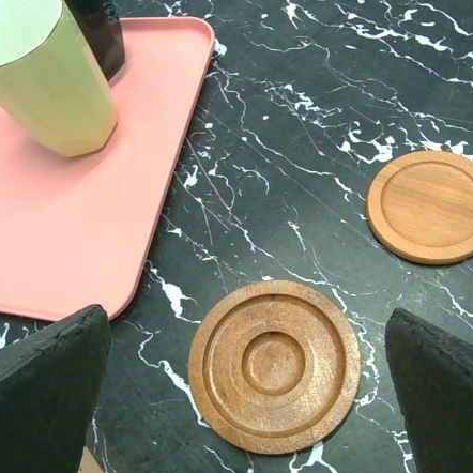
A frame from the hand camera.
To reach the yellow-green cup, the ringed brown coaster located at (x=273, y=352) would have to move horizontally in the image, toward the left.
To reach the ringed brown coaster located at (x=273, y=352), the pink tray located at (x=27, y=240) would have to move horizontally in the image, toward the right.
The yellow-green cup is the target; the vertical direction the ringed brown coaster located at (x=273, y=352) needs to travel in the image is up.
